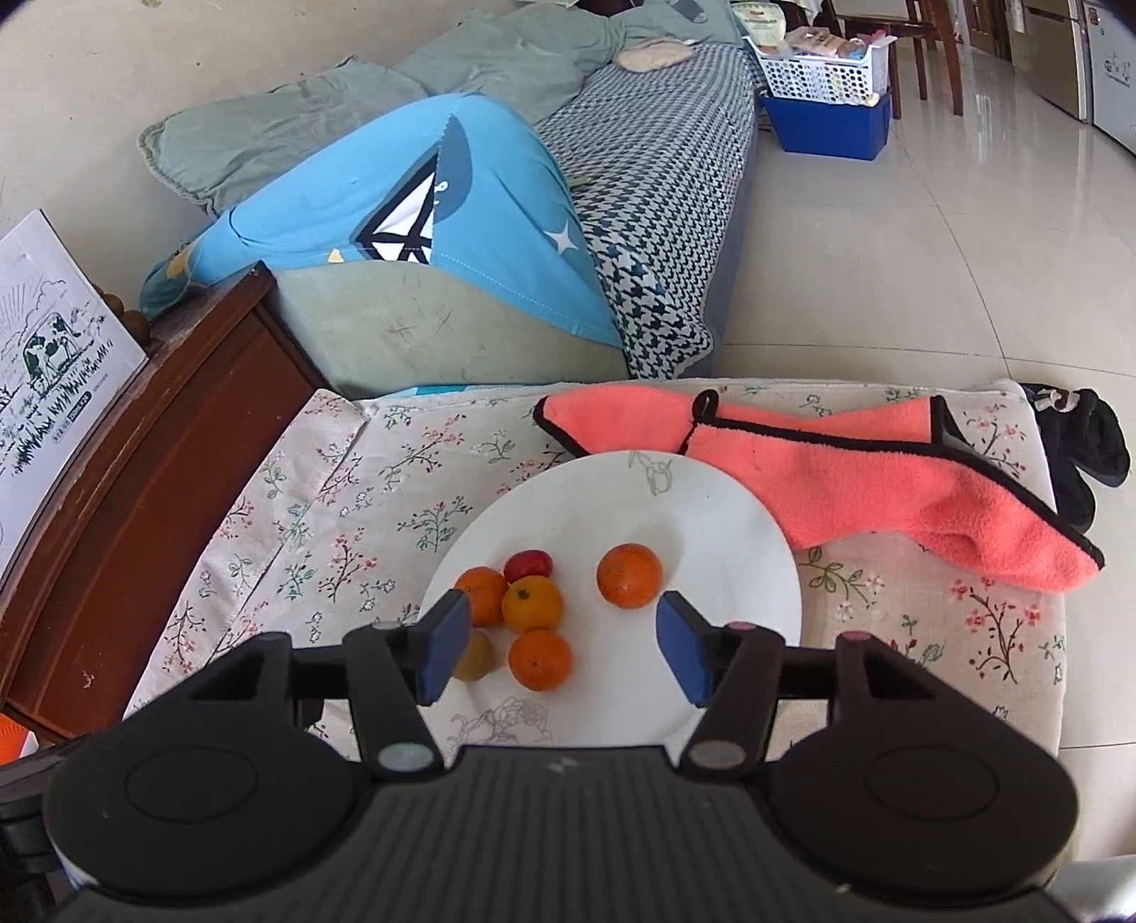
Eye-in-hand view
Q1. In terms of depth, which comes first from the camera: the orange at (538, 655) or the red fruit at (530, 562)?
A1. The orange

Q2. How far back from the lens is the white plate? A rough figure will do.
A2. Approximately 25 cm

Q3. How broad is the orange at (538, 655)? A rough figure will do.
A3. Approximately 3 cm

